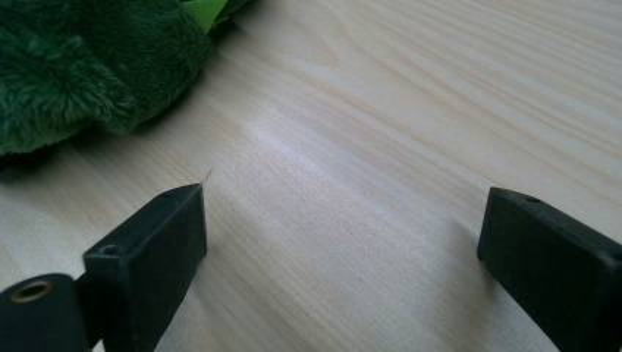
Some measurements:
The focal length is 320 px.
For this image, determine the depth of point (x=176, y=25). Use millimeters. 116 mm
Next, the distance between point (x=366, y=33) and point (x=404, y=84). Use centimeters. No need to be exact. 4 cm
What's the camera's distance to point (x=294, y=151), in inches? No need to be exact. 5 in
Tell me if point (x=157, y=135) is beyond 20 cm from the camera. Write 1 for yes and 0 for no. 0
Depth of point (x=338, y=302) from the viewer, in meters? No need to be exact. 0.09 m
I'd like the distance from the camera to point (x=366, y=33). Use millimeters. 151 mm
